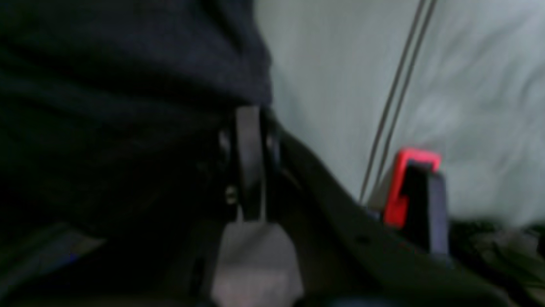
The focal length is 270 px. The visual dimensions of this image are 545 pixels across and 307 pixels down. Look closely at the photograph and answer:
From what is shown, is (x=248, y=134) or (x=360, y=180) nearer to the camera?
(x=248, y=134)

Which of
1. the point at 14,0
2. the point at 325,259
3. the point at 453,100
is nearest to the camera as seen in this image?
the point at 325,259

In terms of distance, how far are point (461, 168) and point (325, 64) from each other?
13.4 cm

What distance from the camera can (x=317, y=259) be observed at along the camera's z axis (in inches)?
2.91

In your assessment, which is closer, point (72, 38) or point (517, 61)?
point (72, 38)

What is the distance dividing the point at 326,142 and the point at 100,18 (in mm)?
163

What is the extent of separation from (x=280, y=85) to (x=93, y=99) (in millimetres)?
119

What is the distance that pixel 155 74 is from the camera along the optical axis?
0.156 metres

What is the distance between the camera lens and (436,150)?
0.683 feet

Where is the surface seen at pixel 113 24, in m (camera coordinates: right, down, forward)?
(-0.093, -0.075, 0.149)

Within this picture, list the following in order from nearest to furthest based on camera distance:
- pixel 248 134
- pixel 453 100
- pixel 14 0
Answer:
pixel 248 134, pixel 14 0, pixel 453 100

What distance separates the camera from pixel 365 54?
0.621 feet

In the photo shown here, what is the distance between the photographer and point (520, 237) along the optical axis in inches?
9.12

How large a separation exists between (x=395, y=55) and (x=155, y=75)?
16.2 cm

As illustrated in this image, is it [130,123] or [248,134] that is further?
[130,123]

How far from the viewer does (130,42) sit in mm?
150

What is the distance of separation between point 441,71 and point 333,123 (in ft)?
0.286

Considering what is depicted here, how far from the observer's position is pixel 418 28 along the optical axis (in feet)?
0.625

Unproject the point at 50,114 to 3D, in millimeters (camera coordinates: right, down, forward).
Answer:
(-135, -23, 154)

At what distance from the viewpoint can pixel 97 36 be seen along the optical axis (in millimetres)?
146

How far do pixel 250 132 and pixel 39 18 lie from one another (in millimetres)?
149

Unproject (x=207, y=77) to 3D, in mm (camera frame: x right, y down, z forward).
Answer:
(-39, -46, 159)

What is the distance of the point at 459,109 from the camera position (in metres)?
0.205
